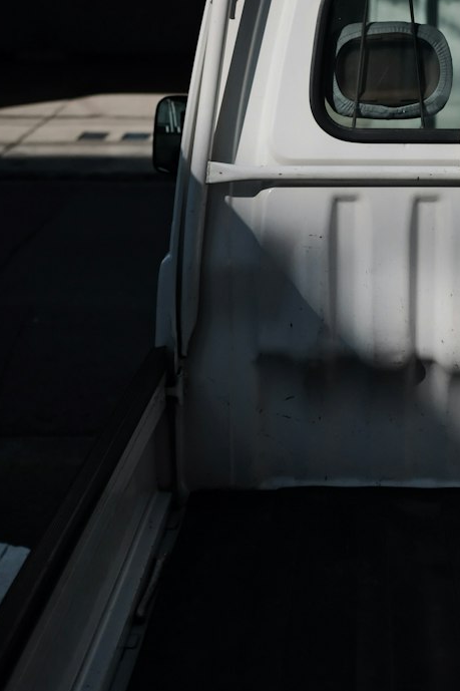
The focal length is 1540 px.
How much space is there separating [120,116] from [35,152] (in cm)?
291

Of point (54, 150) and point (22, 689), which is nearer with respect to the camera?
point (22, 689)

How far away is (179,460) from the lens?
4.07m

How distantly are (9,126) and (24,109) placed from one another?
5.30ft

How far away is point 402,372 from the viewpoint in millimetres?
4034

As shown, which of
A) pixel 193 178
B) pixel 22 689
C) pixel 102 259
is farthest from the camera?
pixel 102 259

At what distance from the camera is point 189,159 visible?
13.1 feet

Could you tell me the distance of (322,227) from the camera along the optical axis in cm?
396

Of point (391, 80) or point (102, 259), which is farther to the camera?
point (102, 259)

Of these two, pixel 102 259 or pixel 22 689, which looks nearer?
pixel 22 689

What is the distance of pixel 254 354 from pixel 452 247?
0.59 m

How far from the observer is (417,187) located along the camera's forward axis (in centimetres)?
391

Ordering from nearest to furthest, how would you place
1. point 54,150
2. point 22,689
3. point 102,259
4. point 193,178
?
point 22,689, point 193,178, point 102,259, point 54,150

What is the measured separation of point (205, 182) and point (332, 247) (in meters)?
0.37

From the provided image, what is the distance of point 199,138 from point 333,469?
95 centimetres

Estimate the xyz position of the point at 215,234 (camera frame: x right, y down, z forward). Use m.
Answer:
(-0.04, -0.29, 3.98)

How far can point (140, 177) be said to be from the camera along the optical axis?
13379 mm

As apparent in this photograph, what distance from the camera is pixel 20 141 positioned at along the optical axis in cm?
1533

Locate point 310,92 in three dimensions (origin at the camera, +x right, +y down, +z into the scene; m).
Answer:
(0.21, -0.66, 3.97)

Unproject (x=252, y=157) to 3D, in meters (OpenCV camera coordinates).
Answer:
(0.06, -0.49, 4.01)

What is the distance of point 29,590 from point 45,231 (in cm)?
892

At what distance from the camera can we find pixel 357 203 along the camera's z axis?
3.95 meters

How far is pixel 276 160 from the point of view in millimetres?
3971
